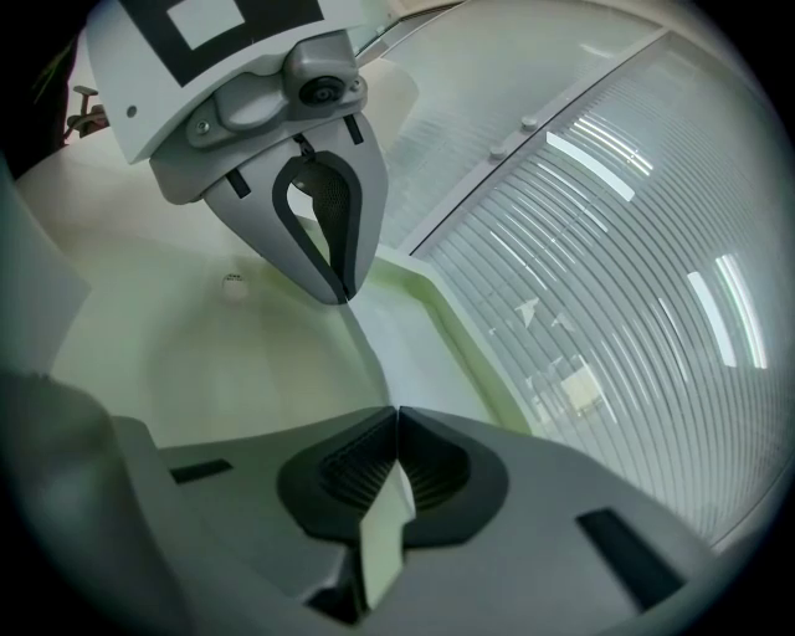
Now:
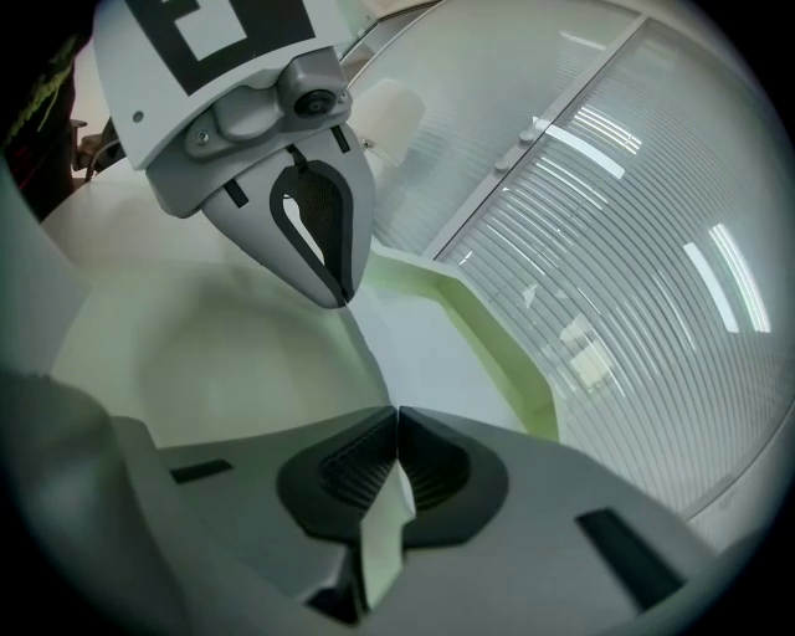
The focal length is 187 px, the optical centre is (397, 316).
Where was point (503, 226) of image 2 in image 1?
[495, 221]
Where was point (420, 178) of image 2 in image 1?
[407, 166]
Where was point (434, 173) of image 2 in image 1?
[422, 161]
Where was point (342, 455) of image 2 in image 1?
on the gripper
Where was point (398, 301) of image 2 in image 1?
hidden
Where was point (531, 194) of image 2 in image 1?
[531, 186]
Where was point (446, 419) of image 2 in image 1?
on the gripper
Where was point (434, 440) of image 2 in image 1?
on the gripper
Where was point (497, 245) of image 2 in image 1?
[486, 243]
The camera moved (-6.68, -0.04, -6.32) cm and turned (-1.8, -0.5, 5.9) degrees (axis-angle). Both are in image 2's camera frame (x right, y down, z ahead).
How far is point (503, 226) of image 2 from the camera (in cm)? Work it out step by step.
In image 1: (495, 221)
Lens distortion: too large to triangulate
Estimated depth ≈ 32.7 cm
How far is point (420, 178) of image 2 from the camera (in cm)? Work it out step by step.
In image 1: (407, 166)
Lens distortion: too large to triangulate
Estimated depth ≈ 40.6 cm
